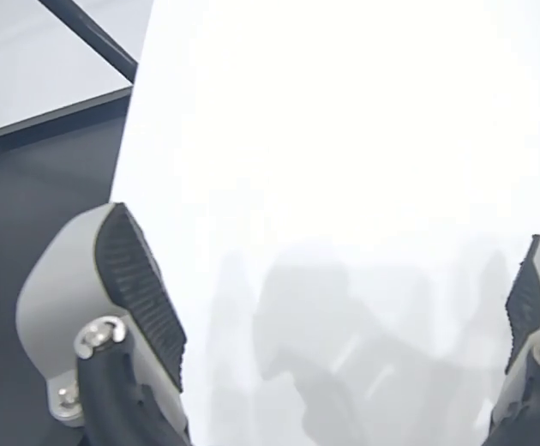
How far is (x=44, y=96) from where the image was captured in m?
1.422

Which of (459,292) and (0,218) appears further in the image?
(0,218)

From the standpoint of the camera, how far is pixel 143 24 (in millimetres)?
1341

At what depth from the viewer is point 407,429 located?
14.2 centimetres

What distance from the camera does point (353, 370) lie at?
0.156 m

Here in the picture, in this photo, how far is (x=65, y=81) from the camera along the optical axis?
1404mm

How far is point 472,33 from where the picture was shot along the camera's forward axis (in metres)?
0.180

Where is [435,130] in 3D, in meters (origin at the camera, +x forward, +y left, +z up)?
(0.173, -0.073, 0.041)

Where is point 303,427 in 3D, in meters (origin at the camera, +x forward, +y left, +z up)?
(0.157, -0.013, -0.079)

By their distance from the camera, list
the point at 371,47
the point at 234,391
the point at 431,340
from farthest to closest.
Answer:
the point at 371,47 → the point at 234,391 → the point at 431,340

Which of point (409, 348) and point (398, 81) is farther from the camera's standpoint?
point (398, 81)

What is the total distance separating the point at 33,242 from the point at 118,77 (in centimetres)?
87.4

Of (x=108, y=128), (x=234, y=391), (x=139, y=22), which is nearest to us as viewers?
(x=234, y=391)

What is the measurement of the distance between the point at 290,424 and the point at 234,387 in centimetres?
2.8

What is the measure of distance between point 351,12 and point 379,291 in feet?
0.494

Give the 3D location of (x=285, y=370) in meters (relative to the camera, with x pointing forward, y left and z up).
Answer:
(0.167, -0.006, -0.060)

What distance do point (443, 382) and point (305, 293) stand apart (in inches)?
2.52

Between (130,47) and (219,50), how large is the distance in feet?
4.091

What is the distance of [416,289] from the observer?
0.511 feet

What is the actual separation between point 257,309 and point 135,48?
1.345 meters

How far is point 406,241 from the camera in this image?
0.535 ft

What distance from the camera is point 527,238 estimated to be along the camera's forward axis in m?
0.144

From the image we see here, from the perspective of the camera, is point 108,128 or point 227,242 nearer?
point 227,242
